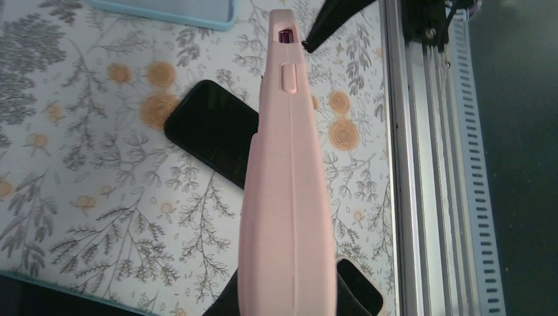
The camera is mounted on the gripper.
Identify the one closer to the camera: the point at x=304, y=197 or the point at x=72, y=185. point at x=304, y=197
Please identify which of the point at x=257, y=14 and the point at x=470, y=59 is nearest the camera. point at x=257, y=14
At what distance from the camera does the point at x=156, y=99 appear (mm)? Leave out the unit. 286
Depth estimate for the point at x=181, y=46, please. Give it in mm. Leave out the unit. 305
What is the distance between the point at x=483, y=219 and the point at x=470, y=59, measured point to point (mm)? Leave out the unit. 235
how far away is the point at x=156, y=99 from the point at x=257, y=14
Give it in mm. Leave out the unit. 158
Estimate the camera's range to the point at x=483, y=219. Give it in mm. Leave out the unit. 366
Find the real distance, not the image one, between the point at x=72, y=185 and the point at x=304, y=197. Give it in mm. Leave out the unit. 262
